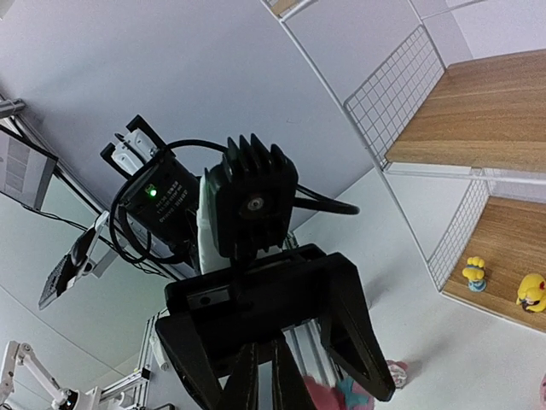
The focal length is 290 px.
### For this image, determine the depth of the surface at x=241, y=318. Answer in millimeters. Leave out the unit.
165

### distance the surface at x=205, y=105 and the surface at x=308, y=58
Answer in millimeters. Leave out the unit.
448

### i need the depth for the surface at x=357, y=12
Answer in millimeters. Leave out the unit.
573

